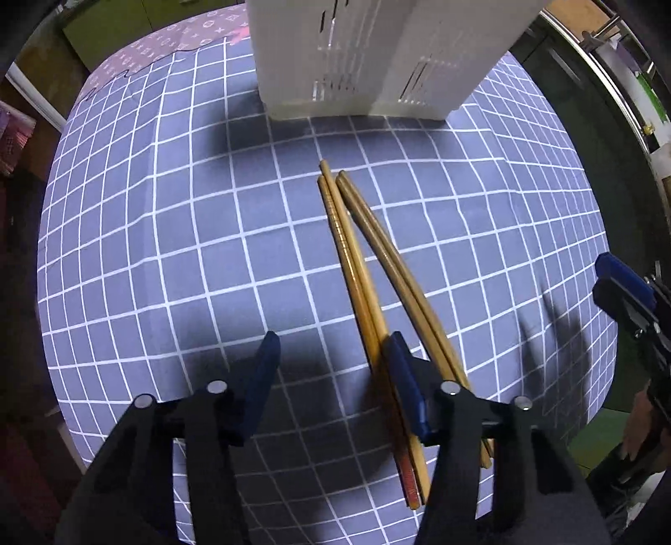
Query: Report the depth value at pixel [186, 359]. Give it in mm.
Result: Approximately 120 millimeters.
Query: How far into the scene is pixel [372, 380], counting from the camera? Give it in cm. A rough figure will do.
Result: Approximately 13 centimeters.
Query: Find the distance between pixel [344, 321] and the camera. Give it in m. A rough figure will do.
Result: Approximately 0.13 meters.
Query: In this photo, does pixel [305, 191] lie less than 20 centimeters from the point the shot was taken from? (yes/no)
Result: Yes.
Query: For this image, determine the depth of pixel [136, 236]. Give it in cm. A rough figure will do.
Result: Approximately 12 centimeters.
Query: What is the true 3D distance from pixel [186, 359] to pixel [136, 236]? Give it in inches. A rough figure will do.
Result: Approximately 3 inches.
